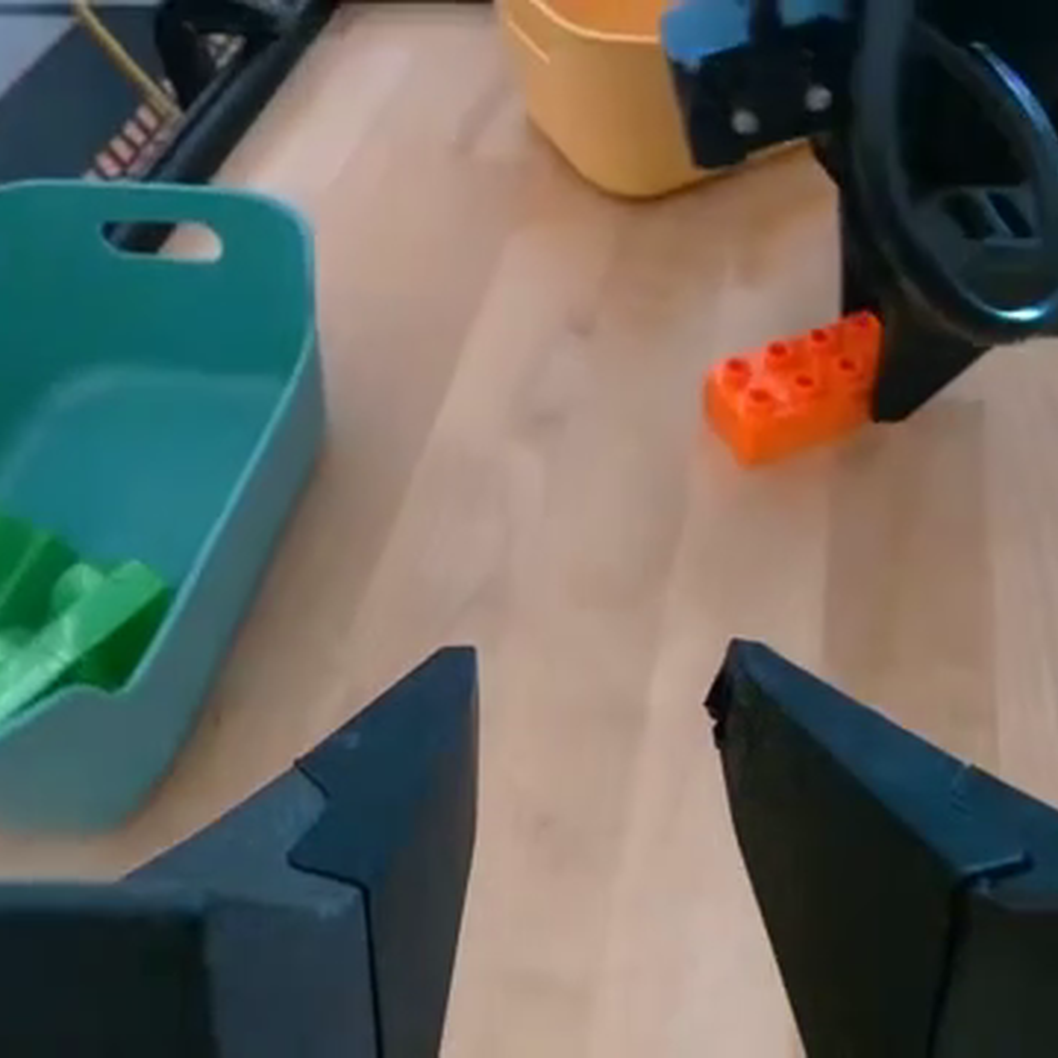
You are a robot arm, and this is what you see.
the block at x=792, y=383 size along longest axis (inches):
2
